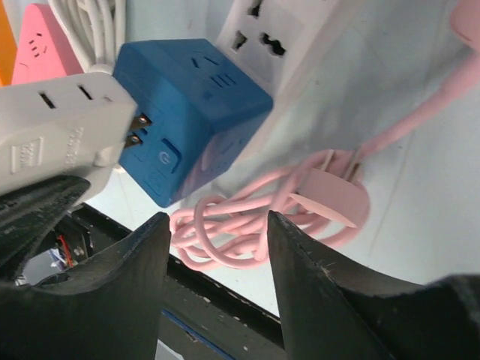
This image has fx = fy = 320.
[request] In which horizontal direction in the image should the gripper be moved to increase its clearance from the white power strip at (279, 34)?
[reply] left
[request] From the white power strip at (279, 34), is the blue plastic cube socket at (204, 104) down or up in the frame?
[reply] down
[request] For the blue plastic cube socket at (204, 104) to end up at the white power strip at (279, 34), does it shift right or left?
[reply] right
